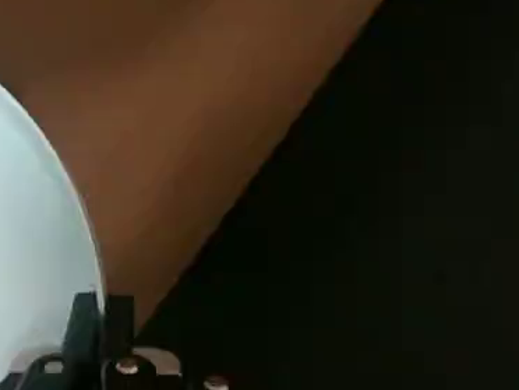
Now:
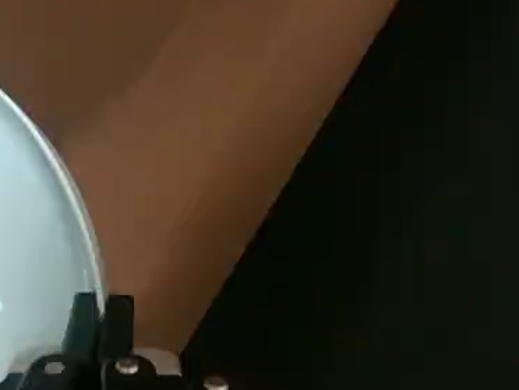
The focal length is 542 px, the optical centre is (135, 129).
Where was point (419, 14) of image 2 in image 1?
out of view
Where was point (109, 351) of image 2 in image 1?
on the gripper
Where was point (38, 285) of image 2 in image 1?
out of view
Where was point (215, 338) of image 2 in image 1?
[186, 287]
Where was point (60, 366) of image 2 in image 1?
on the gripper
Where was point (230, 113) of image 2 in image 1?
[204, 67]
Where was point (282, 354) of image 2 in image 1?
[245, 307]
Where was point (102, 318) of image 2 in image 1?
on the gripper
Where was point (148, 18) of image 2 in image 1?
out of view
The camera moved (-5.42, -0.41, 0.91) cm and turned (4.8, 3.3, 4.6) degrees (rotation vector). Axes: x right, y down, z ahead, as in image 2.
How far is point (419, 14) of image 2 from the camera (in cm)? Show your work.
In image 1: out of view, so can't triangulate
Depth by eye ≈ 53.7 cm
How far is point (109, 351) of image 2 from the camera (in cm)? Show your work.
In image 1: it moves with the camera, so can't triangulate
Depth by eye ≈ 11.7 cm
